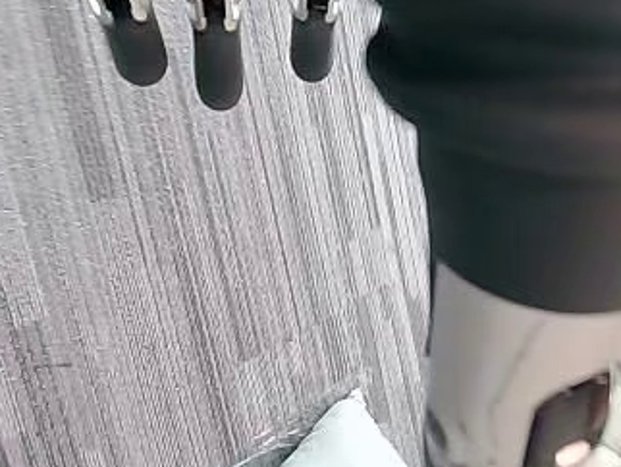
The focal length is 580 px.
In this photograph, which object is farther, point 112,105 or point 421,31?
point 112,105

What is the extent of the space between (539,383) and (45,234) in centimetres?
61.2

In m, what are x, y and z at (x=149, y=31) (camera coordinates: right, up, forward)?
(-0.044, 0.055, 0.154)

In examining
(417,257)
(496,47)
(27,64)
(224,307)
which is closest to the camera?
(496,47)

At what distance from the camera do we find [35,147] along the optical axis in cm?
59.0

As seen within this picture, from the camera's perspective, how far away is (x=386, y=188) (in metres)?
0.958

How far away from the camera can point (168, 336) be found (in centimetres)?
70.4

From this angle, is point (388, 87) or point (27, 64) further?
point (27, 64)

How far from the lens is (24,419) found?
0.597 m

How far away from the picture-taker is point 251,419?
2.605 ft

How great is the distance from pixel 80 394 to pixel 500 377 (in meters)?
0.644

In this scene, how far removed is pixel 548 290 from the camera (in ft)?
0.201

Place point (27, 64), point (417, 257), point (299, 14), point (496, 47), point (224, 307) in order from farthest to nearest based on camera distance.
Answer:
point (417, 257)
point (224, 307)
point (27, 64)
point (299, 14)
point (496, 47)

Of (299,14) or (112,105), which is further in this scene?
(112,105)

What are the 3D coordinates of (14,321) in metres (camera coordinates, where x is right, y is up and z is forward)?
(-0.296, -0.086, 0.586)

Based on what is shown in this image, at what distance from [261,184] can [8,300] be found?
339 millimetres

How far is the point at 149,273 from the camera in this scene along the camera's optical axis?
2.246ft

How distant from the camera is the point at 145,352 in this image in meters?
0.685

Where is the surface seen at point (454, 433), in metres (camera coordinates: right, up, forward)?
(0.019, -0.026, 0.078)

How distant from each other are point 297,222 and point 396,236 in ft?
0.711

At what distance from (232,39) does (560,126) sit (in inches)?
5.75

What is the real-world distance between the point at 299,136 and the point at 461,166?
0.785 m

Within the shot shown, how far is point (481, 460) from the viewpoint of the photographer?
78 mm
